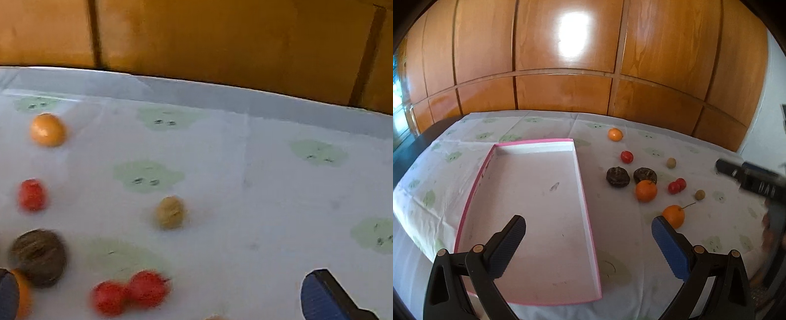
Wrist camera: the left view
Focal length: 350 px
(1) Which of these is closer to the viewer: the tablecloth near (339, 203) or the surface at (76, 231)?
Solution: the surface at (76, 231)
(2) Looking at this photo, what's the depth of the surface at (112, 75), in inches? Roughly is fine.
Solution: 19 in
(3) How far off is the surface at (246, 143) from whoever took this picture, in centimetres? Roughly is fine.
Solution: 38 cm
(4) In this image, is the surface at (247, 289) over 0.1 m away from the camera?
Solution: yes
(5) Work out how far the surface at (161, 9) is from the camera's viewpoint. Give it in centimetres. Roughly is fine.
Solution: 44 cm
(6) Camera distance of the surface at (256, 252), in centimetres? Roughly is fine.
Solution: 28 cm
